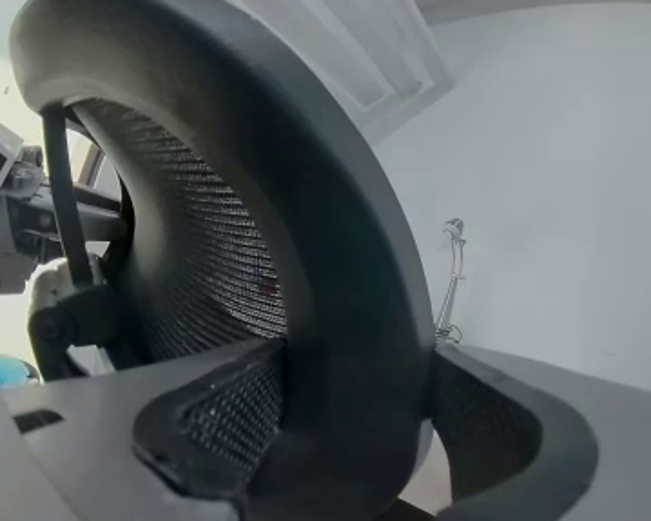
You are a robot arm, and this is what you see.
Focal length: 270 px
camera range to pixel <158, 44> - 6.2cm
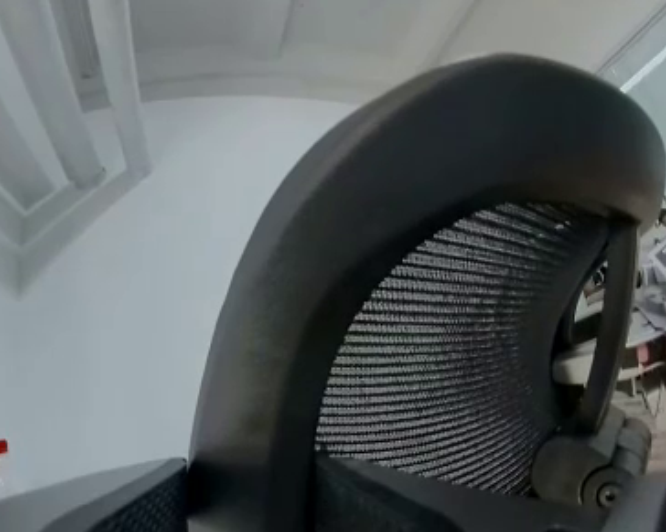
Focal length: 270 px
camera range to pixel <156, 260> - 77.6cm
